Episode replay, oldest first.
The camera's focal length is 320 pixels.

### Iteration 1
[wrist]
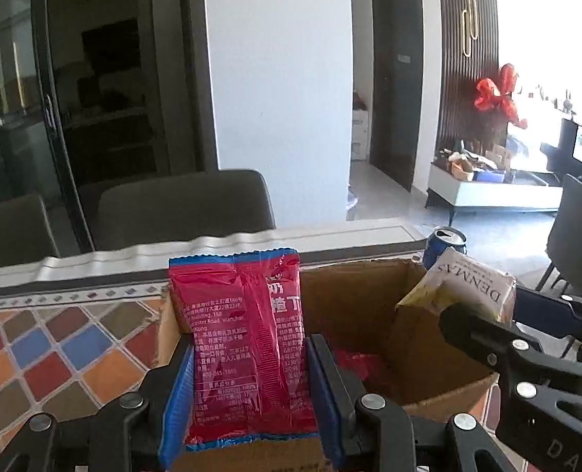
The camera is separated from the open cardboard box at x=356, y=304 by 293 millimetres.
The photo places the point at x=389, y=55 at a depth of 2798 millimetres.
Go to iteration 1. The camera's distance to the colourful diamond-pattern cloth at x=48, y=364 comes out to 311 millimetres.
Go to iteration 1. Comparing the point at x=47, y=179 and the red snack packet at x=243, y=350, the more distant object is the point at x=47, y=179.

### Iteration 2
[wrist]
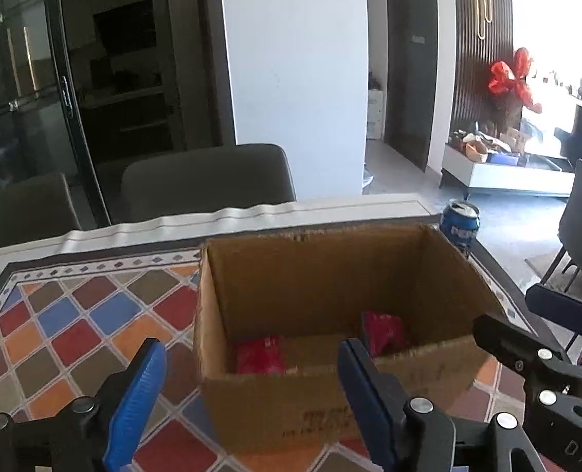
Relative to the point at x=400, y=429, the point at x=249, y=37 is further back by 993 millimetres.
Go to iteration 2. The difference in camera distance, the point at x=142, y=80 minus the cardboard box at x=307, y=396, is 2512 millimetres.

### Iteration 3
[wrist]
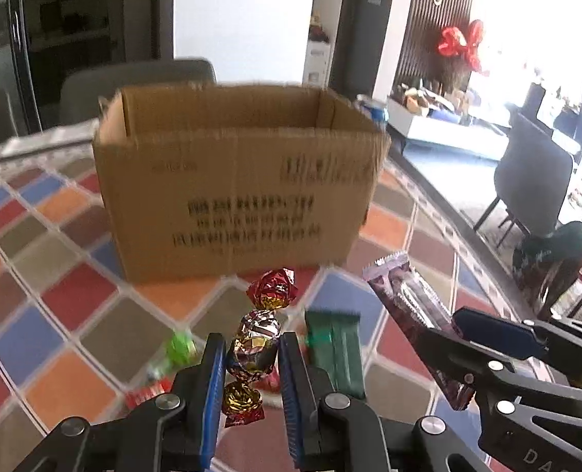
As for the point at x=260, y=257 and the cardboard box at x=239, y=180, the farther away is the point at x=260, y=257.

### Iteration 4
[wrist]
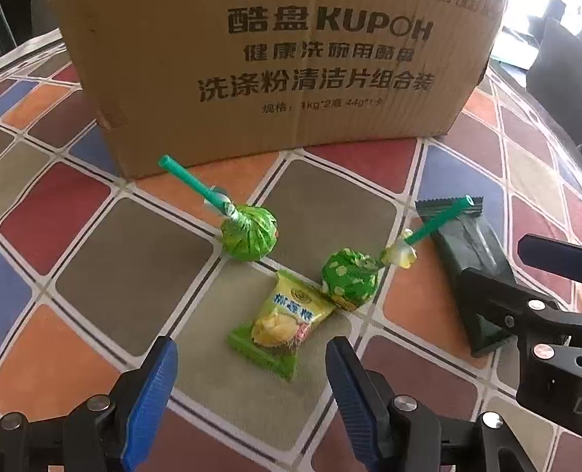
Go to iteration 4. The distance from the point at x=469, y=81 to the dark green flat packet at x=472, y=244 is 106 millimetres.
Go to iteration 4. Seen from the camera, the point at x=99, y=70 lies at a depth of 100 millimetres.
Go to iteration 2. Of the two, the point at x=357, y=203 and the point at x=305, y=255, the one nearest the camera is the point at x=305, y=255.
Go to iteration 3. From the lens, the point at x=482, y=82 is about 2329 millimetres away.
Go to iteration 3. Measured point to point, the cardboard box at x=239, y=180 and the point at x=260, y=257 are 91 millimetres apart.
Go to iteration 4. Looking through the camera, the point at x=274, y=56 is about 125 millimetres away.
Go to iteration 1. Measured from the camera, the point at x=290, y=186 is 1411 millimetres away.
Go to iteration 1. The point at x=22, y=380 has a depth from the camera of 276 millimetres.
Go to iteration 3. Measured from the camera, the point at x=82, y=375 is 197 millimetres away.
